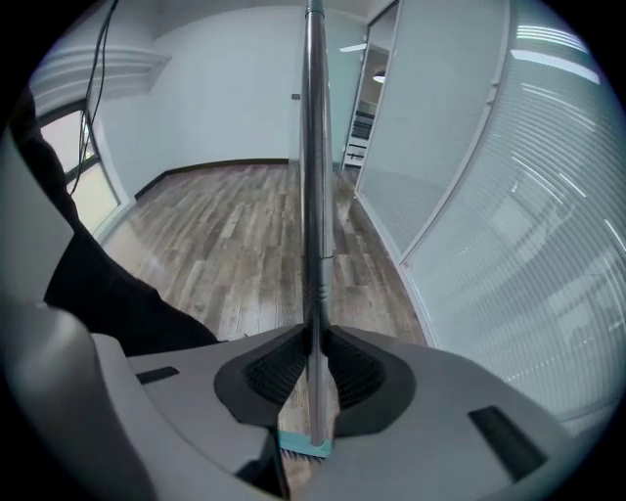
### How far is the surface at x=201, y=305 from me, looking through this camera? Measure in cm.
about 62.6 cm

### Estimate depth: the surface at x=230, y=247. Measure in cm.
about 89.7 cm

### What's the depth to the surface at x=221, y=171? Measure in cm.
about 174.2 cm

